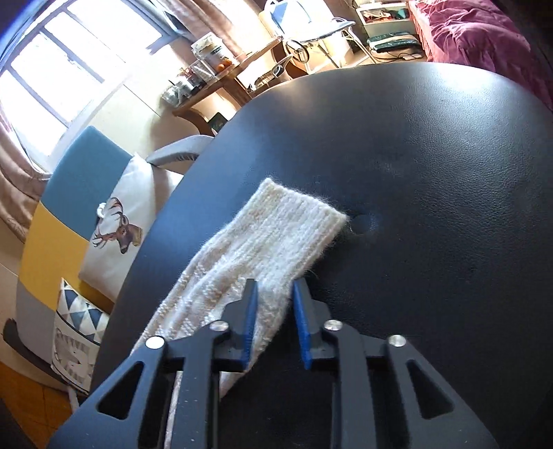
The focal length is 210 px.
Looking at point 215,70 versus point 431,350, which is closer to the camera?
point 431,350

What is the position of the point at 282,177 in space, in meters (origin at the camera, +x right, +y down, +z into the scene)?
(0.007, -0.048, 0.186)

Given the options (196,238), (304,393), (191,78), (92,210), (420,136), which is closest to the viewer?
(304,393)

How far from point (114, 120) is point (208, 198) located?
114.8 cm

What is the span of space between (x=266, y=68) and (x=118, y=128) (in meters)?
0.934

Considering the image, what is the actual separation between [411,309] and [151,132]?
132.3 cm

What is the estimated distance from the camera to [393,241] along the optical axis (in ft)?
0.353

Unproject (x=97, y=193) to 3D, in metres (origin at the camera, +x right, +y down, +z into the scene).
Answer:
(-0.770, -0.163, 0.677)

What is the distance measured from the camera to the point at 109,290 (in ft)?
1.859

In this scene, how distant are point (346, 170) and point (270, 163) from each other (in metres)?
0.084

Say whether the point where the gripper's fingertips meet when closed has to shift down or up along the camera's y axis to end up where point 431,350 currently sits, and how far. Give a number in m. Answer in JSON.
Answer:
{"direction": "down", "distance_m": 0.020}

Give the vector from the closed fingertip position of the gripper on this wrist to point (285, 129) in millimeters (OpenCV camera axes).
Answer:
(12, -152, 94)

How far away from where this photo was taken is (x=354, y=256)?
0.118 metres

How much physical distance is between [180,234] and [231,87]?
2.803 feet

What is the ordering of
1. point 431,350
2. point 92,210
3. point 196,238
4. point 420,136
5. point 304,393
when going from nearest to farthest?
point 431,350, point 304,393, point 420,136, point 196,238, point 92,210

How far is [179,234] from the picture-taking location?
0.239 metres

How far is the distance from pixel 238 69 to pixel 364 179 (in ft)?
3.025

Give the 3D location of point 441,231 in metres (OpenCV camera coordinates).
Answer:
(0.094, 0.001, 0.092)

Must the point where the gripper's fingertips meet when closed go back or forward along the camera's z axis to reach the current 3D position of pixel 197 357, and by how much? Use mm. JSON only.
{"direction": "back", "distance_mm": 67}

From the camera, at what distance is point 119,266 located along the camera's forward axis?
1.893ft

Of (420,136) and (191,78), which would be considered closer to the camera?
(420,136)

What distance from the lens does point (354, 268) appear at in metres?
0.115

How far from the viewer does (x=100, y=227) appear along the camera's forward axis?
59.2cm

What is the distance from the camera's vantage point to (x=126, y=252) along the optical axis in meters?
0.589

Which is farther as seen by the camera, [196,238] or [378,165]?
[196,238]

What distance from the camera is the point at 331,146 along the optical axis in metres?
0.170

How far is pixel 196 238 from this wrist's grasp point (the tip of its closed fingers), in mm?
121
